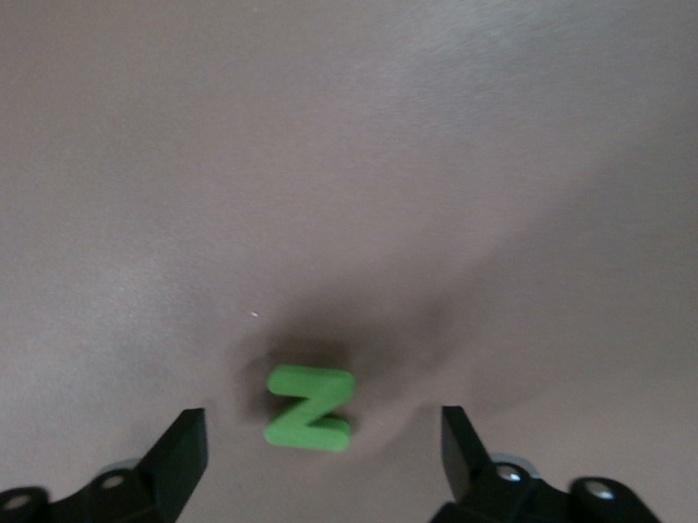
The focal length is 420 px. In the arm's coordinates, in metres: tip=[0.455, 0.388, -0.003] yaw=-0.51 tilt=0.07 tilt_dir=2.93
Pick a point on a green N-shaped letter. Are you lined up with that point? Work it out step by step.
Green N-shaped letter: pixel (303, 427)
Spot straight below the gripper: (323, 416)
Error right in the image ~ -0.007 m
Error up in the image ~ -0.003 m
Image right, in the arm's axes = (cos(yaw), sin(yaw)) = (cos(-0.51), sin(-0.51)) = (0.873, -0.488)
Image up, in the arm's axes = (-sin(yaw), cos(yaw)) = (0.488, 0.873)
Move = error right * image right + error up * image up = -0.007 * (0.873, -0.488) + (-0.003) * (0.488, 0.873) = (-0.008, 0.001) m
Target = tip + move = (0.455, 0.388) + (-0.008, 0.001) = (0.447, 0.389) m
Distance to move = sqrt((-0.008)**2 + 0.001**2) = 0.008 m
Lined up (within 0.02 m)? 0.008 < 0.02, so yes
